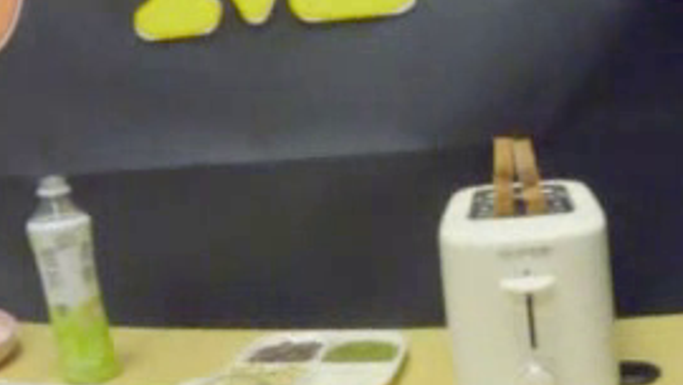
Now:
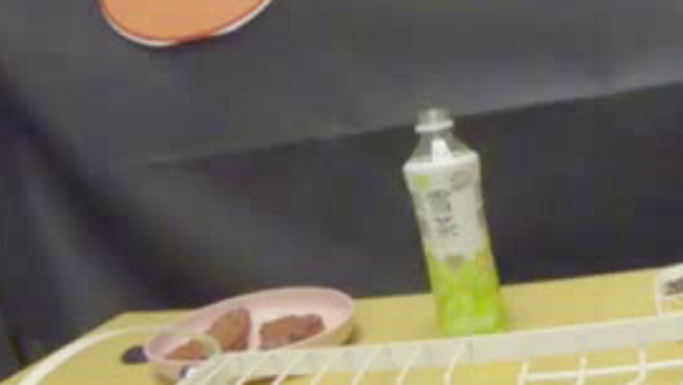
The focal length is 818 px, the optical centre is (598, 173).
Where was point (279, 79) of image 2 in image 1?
[4, 118]
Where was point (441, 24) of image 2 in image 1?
[137, 79]
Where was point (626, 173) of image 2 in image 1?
[270, 236]
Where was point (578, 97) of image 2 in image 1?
[242, 161]
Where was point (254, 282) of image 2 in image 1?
out of view
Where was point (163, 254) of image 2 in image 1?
out of view
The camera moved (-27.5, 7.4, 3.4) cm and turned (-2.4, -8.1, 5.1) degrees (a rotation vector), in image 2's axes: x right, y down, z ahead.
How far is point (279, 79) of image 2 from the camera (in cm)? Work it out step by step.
Match in image 1: (4, 118)
Lens distortion: too large to triangulate
Estimated depth: about 90.0 cm
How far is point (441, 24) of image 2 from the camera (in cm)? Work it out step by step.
Match in image 1: (137, 79)
Lens distortion: too large to triangulate
Estimated depth: about 89.4 cm
